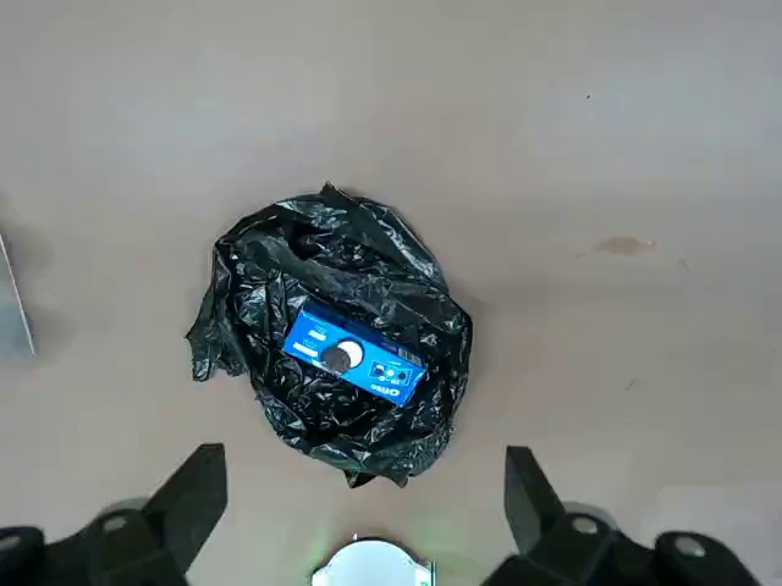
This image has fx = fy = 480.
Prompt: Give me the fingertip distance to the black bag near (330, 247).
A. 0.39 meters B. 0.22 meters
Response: A

